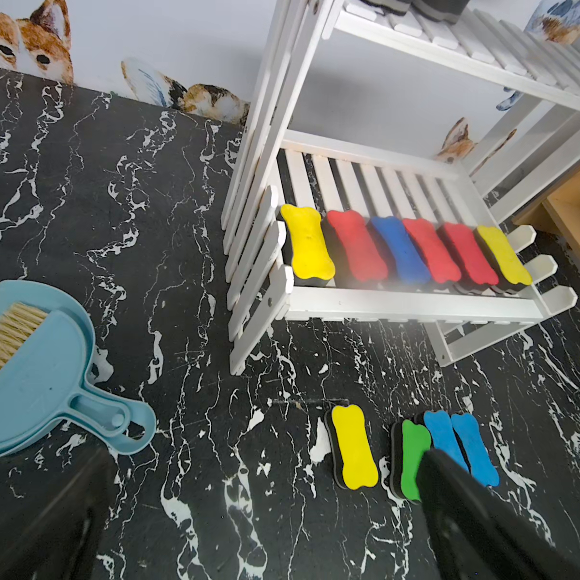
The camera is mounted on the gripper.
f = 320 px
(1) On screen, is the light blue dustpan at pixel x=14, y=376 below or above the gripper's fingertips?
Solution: The light blue dustpan at pixel x=14, y=376 appears above the gripper's fingertips in the image.
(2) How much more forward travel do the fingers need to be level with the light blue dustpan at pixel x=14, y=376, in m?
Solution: Ignoring sideways offset, the light blue dustpan at pixel x=14, y=376 is ahead of the fingertips along the tool axis by 0.149 meters.
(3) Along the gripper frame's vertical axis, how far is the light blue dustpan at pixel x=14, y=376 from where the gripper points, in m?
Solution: The up/down offset of the light blue dustpan at pixel x=14, y=376 from the tool axis, in the gripper's own frame, is 0.101 meters down.
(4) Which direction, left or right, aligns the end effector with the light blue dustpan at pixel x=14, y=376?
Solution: The lateral correction needed for the light blue dustpan at pixel x=14, y=376 is to the left.
